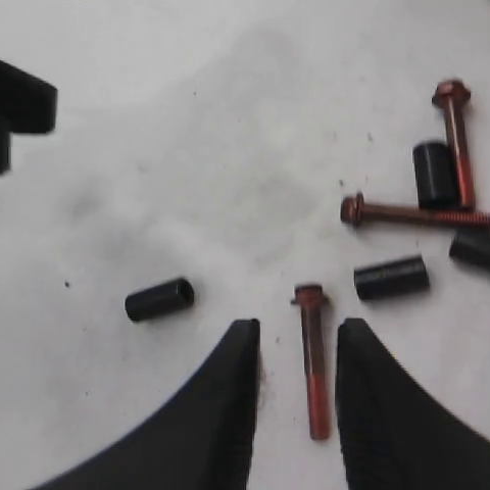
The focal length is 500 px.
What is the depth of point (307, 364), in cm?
24.3
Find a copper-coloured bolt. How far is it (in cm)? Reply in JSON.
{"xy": [309, 298], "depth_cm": 25.0}
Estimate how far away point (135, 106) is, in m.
0.362
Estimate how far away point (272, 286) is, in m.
0.275
